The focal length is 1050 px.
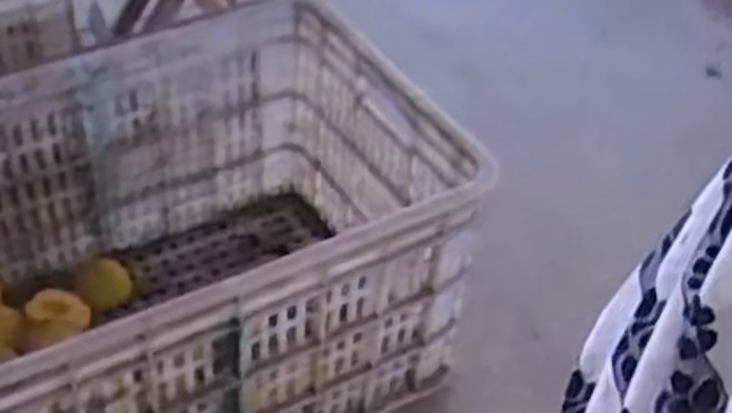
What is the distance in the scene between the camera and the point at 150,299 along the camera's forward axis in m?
1.135

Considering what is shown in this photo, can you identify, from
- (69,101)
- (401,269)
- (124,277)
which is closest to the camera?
(401,269)

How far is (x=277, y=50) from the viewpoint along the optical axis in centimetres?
117.9

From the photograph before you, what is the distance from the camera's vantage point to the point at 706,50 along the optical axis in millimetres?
1653

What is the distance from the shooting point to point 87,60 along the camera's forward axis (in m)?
1.031

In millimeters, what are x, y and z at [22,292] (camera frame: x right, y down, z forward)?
(-379, 94, 1135)

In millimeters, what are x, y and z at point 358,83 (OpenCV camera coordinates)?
(-8, -124, 1086)

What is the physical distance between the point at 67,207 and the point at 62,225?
0.022 meters

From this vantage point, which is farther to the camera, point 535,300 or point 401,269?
point 535,300

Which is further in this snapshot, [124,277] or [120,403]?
[124,277]

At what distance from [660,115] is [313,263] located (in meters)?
0.962

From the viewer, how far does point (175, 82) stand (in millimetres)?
1113

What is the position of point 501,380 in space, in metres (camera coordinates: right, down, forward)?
(0.145, 0.186, 1.134)

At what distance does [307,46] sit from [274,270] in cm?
42.7

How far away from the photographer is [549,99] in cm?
162.8

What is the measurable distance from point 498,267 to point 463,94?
10.10 inches

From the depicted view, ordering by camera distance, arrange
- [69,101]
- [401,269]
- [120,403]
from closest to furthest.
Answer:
1. [120,403]
2. [401,269]
3. [69,101]

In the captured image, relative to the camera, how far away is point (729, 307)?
25.9cm

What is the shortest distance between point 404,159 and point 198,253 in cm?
30.4

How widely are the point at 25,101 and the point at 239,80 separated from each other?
0.843ft

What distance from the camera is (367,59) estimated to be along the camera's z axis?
1.043 m

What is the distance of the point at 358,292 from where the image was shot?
3.006 ft

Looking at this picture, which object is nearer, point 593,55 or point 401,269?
point 401,269
